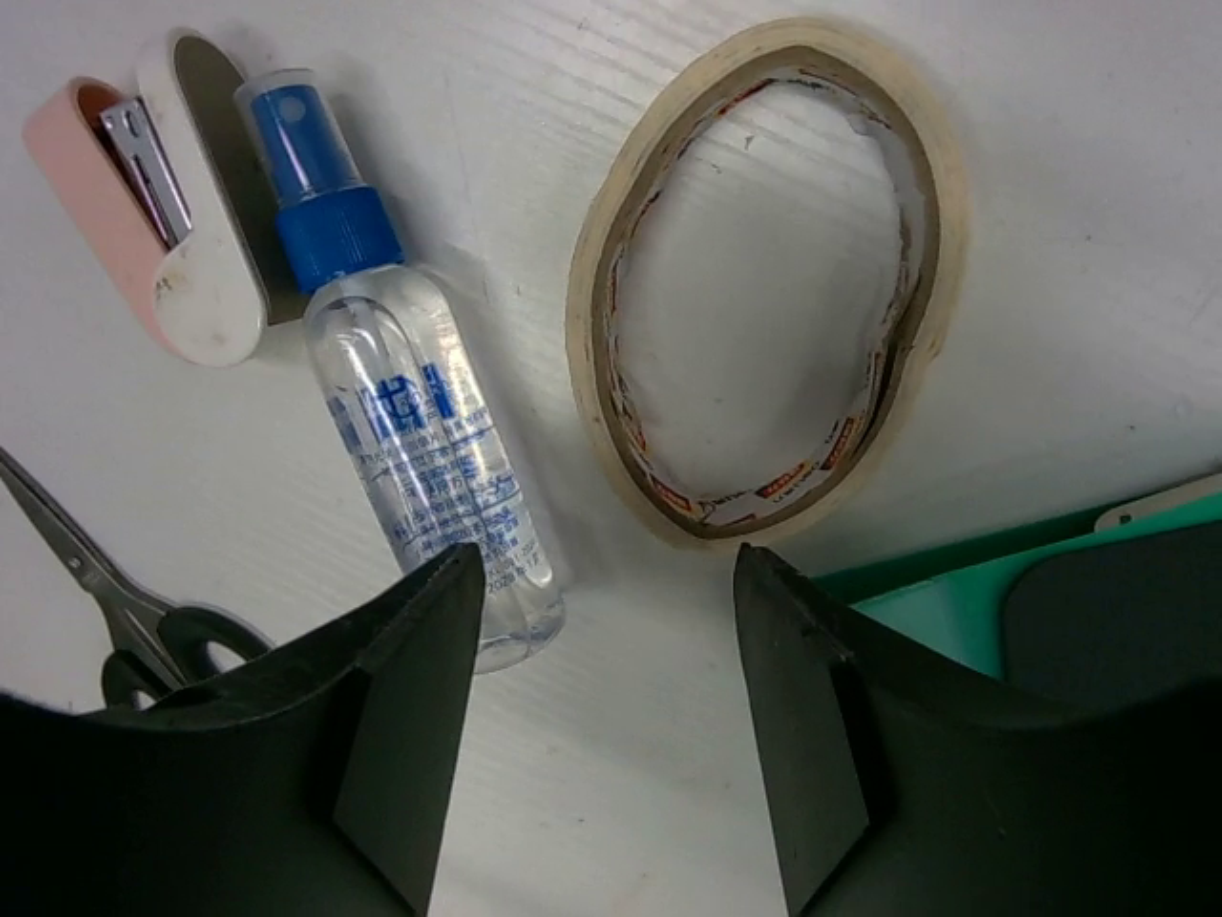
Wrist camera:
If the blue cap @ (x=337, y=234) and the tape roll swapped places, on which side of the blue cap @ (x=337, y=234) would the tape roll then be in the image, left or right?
left
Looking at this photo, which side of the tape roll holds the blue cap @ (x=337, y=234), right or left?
left
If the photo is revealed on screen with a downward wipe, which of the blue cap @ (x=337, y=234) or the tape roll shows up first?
the tape roll
